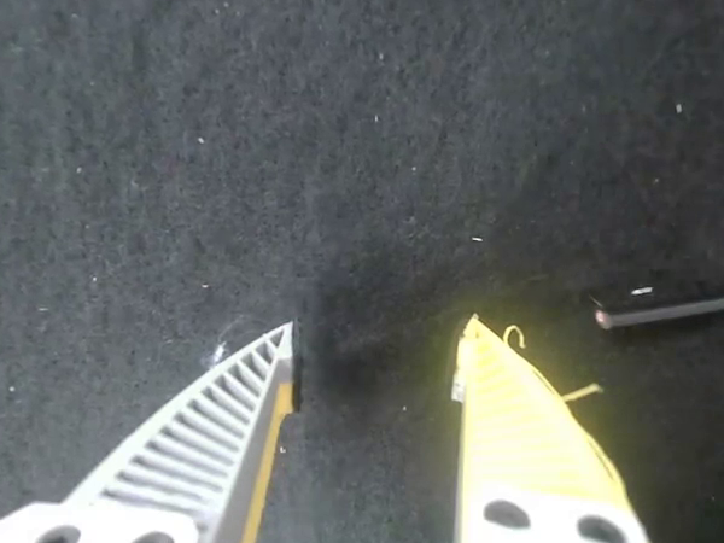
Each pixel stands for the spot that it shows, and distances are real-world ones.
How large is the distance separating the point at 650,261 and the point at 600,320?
0.67 inches

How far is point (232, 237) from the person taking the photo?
0.134m

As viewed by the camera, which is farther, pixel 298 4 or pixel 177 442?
pixel 298 4

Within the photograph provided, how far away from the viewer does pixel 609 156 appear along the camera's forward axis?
0.405 ft

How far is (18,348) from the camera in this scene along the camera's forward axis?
5.60 inches

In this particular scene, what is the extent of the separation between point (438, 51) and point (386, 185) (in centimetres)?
3.3

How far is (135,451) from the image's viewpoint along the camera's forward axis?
0.085 m

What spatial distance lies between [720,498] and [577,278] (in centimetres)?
5.9

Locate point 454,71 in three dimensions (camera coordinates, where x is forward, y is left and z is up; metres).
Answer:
(0.126, -0.021, 0.046)

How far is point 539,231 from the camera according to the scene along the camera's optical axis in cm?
12.6

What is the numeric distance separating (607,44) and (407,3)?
4.6 cm

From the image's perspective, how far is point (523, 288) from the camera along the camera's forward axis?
127mm

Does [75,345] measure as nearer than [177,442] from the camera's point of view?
No

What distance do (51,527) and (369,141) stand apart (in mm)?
96

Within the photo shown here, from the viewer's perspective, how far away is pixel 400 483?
133 mm

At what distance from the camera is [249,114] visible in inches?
5.20

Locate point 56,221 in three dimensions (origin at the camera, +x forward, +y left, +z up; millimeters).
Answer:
(139, 78, 13)

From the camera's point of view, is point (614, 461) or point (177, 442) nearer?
point (177, 442)

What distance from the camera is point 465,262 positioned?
0.128 m

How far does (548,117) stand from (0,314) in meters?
0.145

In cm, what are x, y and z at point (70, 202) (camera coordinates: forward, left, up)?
(13.9, 7.4, 1.8)
